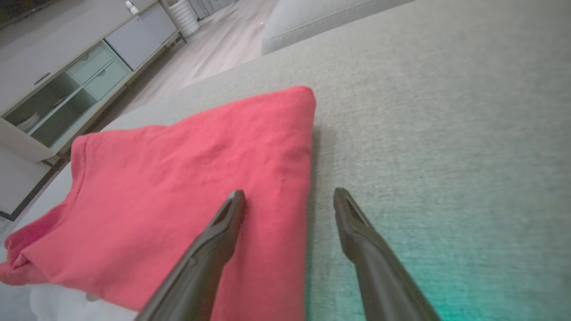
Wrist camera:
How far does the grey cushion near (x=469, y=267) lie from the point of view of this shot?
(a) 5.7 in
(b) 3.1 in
b
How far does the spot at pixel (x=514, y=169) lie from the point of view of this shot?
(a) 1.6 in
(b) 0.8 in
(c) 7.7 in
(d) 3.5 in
d
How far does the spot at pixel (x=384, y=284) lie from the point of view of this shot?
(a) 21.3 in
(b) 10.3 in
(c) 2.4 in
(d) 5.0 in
c
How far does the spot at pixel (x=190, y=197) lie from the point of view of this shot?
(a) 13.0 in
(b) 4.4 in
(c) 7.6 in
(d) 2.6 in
b
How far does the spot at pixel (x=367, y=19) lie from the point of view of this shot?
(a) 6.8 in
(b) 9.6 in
b
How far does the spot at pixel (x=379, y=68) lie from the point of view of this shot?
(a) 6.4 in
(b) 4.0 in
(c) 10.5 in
a
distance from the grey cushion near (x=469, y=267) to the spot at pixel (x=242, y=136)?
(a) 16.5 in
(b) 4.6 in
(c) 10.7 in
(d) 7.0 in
b
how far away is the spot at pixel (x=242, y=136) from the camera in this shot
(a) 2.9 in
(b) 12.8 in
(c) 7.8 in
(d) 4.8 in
d
